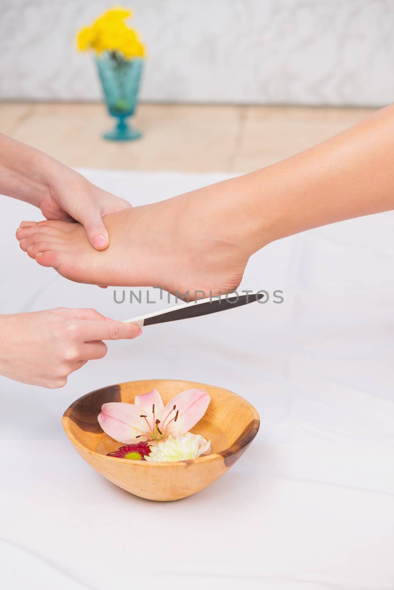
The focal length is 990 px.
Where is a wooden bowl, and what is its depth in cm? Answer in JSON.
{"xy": [174, 475], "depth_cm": 94.5}
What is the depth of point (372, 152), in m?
1.090
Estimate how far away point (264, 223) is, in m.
1.158
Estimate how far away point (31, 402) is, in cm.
117.2
